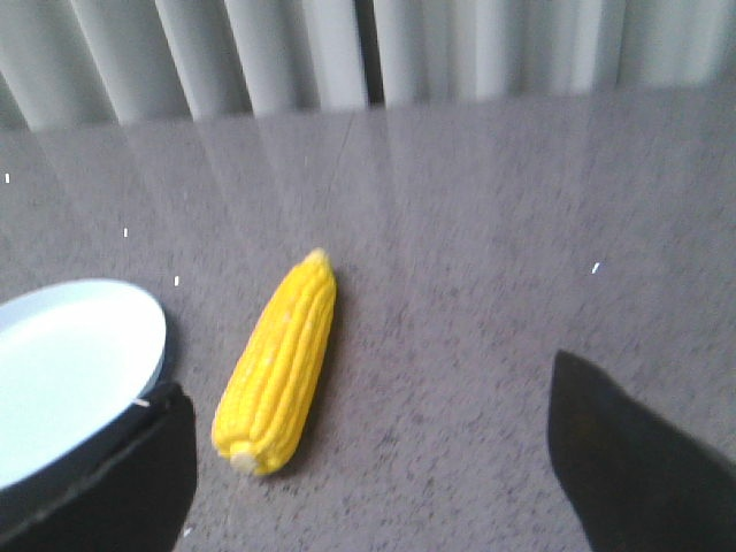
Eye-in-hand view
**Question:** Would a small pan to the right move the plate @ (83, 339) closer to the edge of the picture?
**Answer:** Yes

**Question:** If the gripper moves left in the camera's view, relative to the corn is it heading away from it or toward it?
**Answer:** Toward it

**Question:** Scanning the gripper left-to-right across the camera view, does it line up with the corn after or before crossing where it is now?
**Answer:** Before

